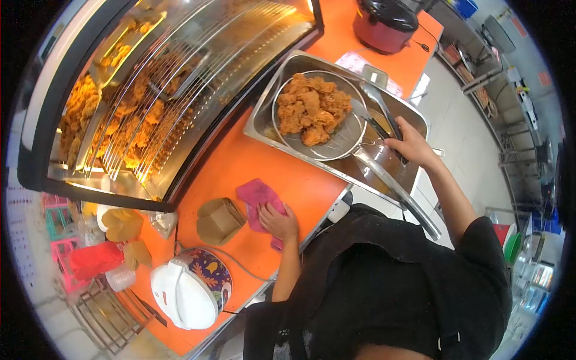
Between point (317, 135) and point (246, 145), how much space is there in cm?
27.0

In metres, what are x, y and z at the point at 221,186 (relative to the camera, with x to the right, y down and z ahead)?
(-0.237, 0.006, 0.625)

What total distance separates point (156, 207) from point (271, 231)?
45.3cm

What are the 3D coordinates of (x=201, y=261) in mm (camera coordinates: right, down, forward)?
(-282, 250, 517)

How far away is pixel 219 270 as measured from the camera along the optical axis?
55.1 centimetres

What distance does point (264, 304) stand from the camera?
0.36 meters

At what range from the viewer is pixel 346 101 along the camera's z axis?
0.52m

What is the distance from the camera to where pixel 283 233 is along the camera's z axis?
573mm

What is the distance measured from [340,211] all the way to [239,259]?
40.2 cm

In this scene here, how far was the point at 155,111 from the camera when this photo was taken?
43.4 centimetres

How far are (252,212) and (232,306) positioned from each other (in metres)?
0.44

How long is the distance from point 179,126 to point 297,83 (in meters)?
0.40

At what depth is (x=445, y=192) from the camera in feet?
0.87

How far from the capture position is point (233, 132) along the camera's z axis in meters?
0.66

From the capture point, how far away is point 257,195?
1.996 ft

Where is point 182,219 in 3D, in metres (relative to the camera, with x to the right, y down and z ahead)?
(-0.415, 0.136, 0.629)

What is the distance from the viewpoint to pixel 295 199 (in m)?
0.70
